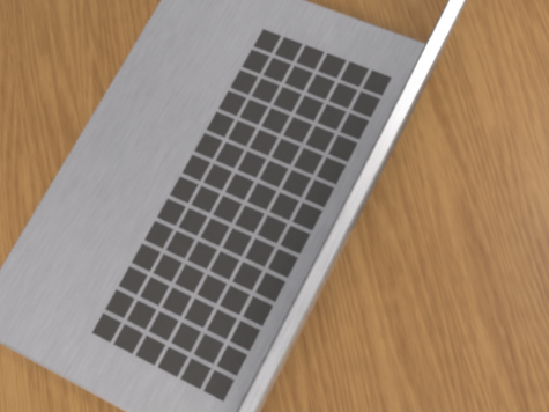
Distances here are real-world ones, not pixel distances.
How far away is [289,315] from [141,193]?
0.291 metres

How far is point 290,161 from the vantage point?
0.716 m

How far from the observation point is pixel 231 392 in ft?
2.196

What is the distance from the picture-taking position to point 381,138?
492mm

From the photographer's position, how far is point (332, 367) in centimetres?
67.1

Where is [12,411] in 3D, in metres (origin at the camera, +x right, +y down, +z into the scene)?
(-0.188, 0.147, 0.714)

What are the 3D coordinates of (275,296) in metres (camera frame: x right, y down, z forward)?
(0.001, 0.063, 0.684)

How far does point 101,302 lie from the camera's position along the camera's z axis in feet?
2.340

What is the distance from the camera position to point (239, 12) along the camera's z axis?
770mm

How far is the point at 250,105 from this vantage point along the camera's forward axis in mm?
739

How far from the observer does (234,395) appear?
668 mm

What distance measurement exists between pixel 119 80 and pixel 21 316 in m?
0.196
